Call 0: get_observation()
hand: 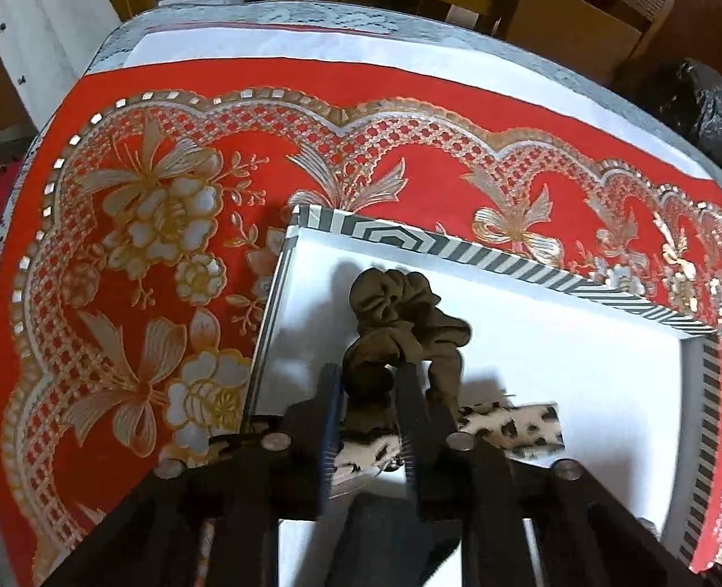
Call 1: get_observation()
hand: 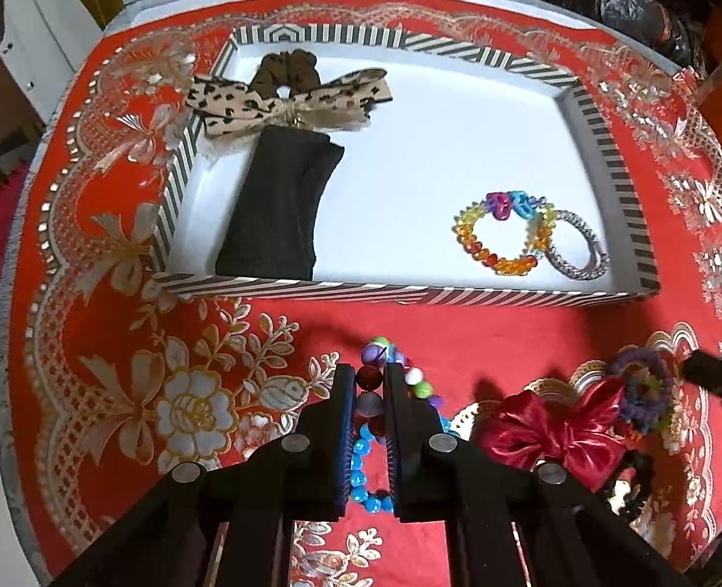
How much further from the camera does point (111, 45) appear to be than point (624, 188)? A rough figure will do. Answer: approximately 0.04 metres
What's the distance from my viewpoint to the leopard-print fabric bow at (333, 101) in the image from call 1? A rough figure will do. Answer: approximately 0.23 metres
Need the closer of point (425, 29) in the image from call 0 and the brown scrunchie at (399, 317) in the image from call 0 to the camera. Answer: the brown scrunchie at (399, 317) in the image from call 0
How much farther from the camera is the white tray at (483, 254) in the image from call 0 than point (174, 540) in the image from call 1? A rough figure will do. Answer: 0.11 metres
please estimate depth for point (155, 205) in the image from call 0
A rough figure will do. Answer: approximately 0.17 metres
